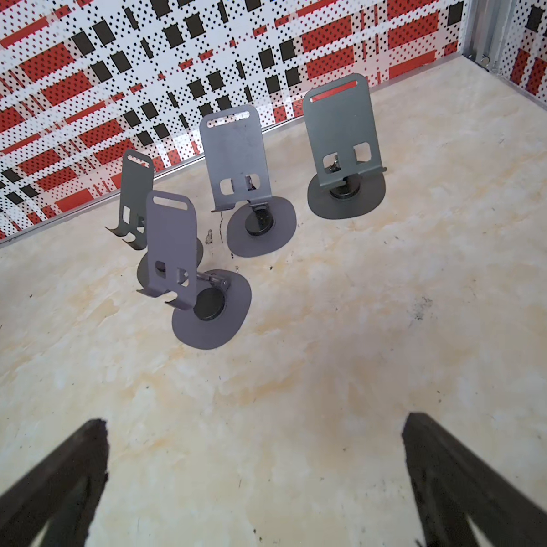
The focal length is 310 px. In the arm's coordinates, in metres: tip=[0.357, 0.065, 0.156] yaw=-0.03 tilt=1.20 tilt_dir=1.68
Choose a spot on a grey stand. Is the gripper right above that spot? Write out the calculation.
Grey stand: pixel (331, 116)
Spot straight below the gripper: (325, 496)
Gap right in the image ≈ 0.059 m
Gap up in the image ≈ 0.249 m
Image right, in the arm's axes = (cos(yaw), sin(yaw)) = (cos(-0.03), sin(-0.03)) = (1.000, -0.030)
Image up, in the arm's axes = (-sin(yaw), cos(yaw)) = (0.030, 1.000)
Move = gap right * image right + gap up * image up = 0.059 * (1.000, -0.030) + 0.249 * (0.030, 1.000) = (0.066, 0.247) m
Target = tip + move = (0.357, 0.065) + (0.066, 0.247) = (0.423, 0.312) m
Distance to move = sqrt(0.066^2 + 0.247^2) = 0.256 m
Lined up (within 0.02 m)? 0.256 >= 0.02, so no
